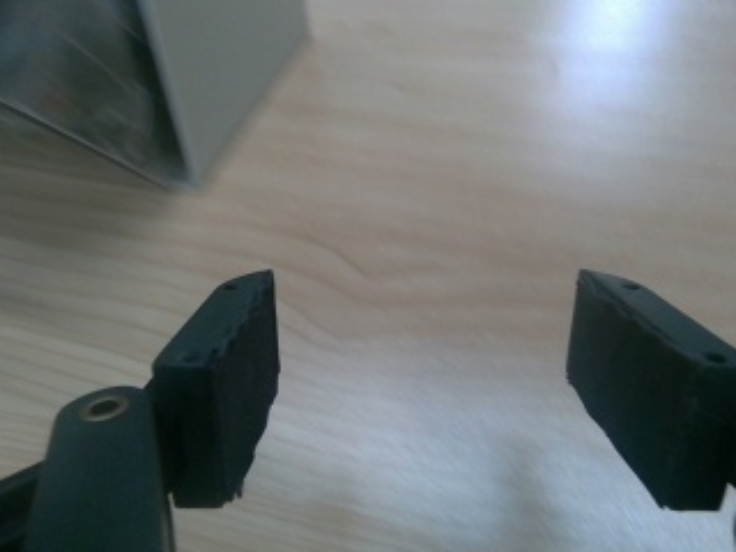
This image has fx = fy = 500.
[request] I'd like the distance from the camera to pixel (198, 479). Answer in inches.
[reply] 2.8
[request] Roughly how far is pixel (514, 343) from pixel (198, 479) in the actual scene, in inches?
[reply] 4.2
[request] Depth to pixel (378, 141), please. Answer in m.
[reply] 0.214
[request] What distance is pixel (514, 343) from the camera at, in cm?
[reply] 15.2
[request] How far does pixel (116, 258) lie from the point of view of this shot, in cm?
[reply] 18.9
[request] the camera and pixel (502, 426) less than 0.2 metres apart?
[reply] Yes.
